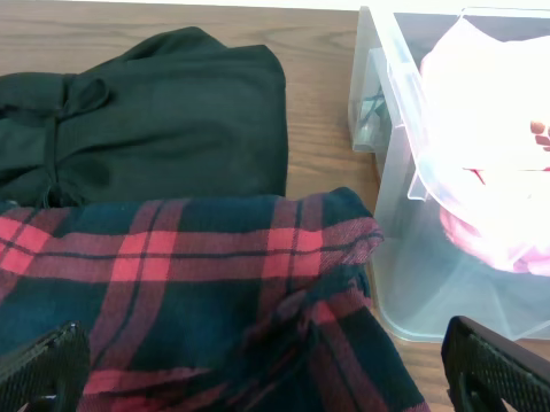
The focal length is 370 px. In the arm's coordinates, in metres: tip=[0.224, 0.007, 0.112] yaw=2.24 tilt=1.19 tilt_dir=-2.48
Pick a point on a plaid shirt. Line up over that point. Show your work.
Plaid shirt: at (211, 287)
Where the gripper would land: (250, 410)
Offset right in the picture ≈ -0.020 m
Offset up in the picture ≈ 0.053 m
Picture right, in the arm's axes = (cos(yaw), sin(yaw)) = (cos(2.24), sin(2.24)) = (-0.620, 0.784)
Picture up, in the arm's axes = (-sin(yaw), cos(yaw)) = (-0.784, -0.620)
Move = offset right × picture right + offset up × picture up = -0.020 × (-0.620, 0.784) + 0.053 × (-0.784, -0.620) = (-0.029, -0.049) m
Goal = tip + move = (0.224, 0.007) + (-0.029, -0.049) = (0.195, -0.042) m
Length of the move = √((-0.029)² + (-0.049)²) = 0.057 m
Lined up before moving (within 0.02 m)? 0.057 ≥ 0.02, so no
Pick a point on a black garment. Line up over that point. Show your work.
Black garment: at (155, 126)
Where the gripper would land: (250, 410)
Offset right in the picture ≈ -0.072 m
Offset up in the picture ≈ 0.180 m
Picture right, in the arm's axes = (cos(yaw), sin(yaw)) = (cos(2.24), sin(2.24)) = (-0.620, 0.784)
Picture up, in the arm's axes = (-sin(yaw), cos(yaw)) = (-0.784, -0.620)
Move = offset right × picture right + offset up × picture up = -0.072 × (-0.620, 0.784) + 0.180 × (-0.784, -0.620) = (-0.096, -0.168) m
Goal = tip + move = (0.224, 0.007) + (-0.096, -0.168) = (0.128, -0.161) m
Length of the move = √((-0.096)² + (-0.168)²) = 0.193 m
Lined up before moving (within 0.02 m)? 0.193 ≥ 0.02, so no
